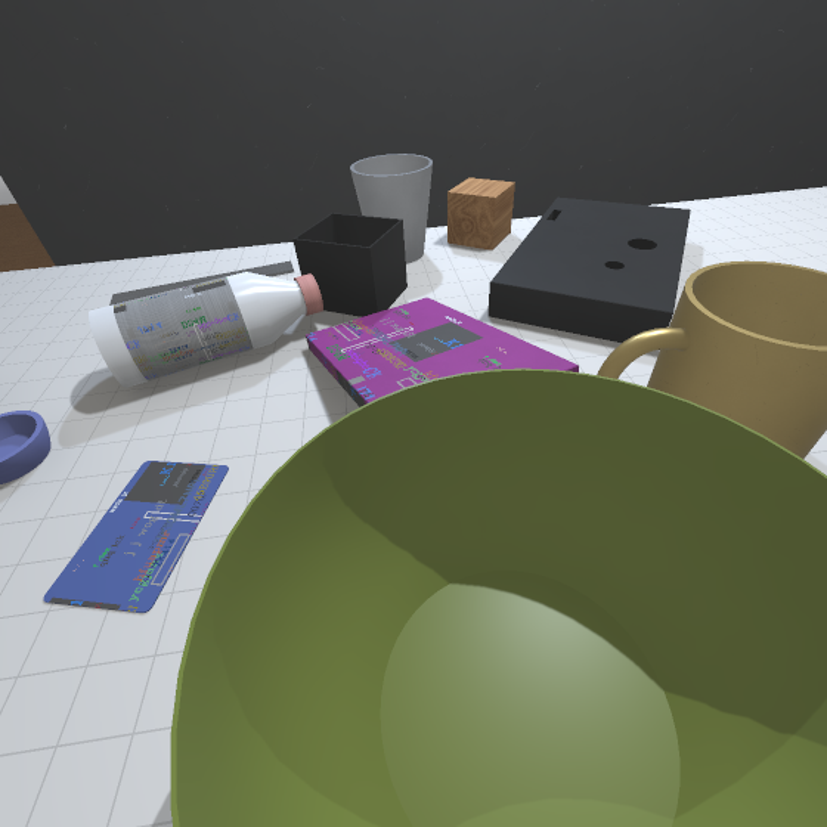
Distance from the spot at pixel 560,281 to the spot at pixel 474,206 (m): 0.16 m
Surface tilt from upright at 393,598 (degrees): 44°
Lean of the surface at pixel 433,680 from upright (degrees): 90°
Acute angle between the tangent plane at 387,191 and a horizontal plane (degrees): 82°
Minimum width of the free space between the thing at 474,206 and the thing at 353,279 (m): 0.11 m
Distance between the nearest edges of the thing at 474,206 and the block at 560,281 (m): 0.04 m
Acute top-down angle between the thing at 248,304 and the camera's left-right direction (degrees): 28°
